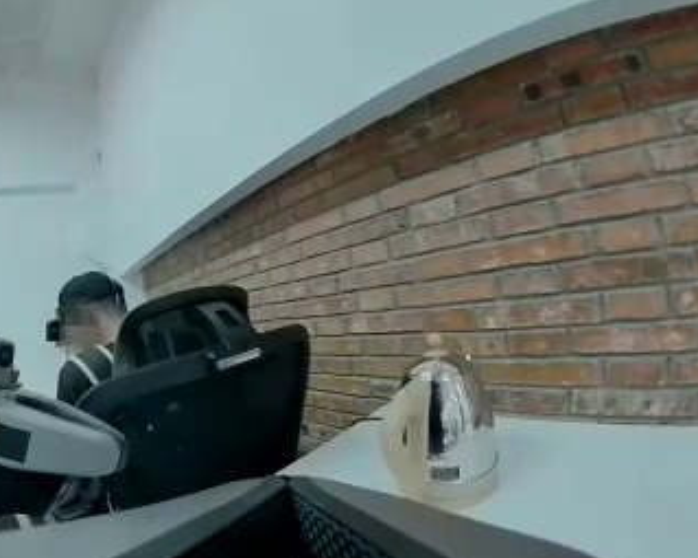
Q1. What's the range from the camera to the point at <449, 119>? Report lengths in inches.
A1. 27.6 inches

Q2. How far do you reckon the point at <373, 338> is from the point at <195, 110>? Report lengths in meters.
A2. 1.030 meters

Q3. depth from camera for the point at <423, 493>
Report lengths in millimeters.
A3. 431 millimeters

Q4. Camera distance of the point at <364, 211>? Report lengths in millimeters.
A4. 865 millimeters

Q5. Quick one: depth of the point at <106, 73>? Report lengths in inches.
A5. 78.6 inches

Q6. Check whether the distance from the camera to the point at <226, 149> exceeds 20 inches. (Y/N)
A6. Y

